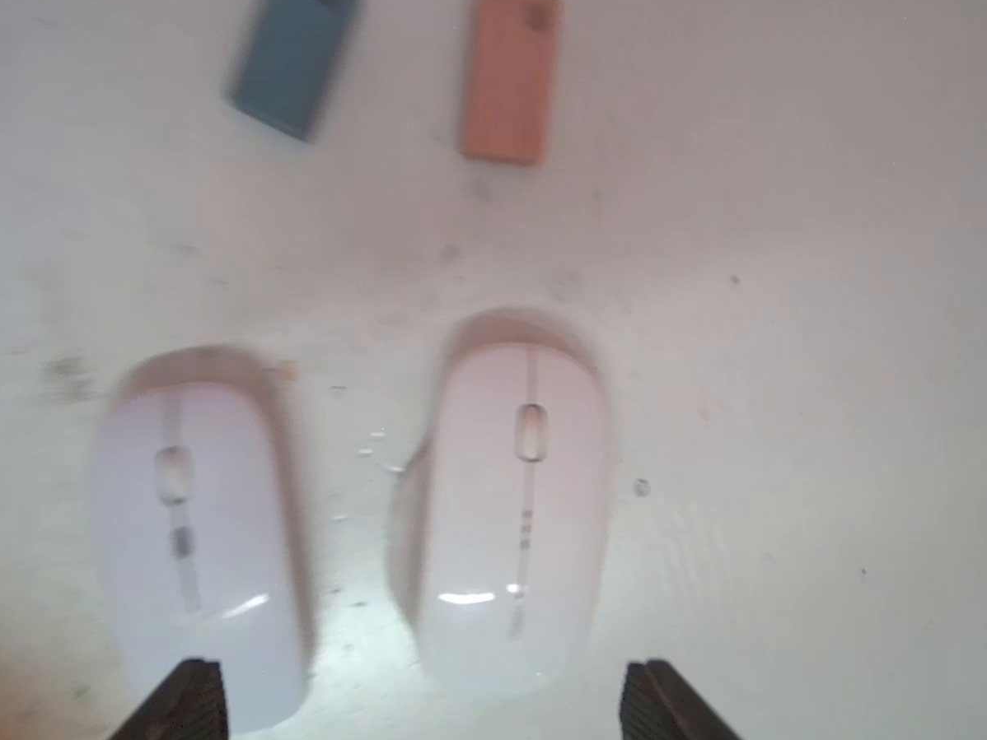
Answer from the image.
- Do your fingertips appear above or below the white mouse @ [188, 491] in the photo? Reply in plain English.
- In the photo, the fingertips are below the white mouse @ [188, 491].
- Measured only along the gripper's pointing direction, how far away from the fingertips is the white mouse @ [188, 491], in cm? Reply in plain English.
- In the gripper's forward direction, the gap from the tips to the white mouse @ [188, 491] measures 7.8 cm.
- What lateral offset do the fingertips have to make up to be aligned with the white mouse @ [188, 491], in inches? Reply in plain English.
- The lateral offset of the white mouse @ [188, 491] from the gripper fingertips is 3.1 in to the left.
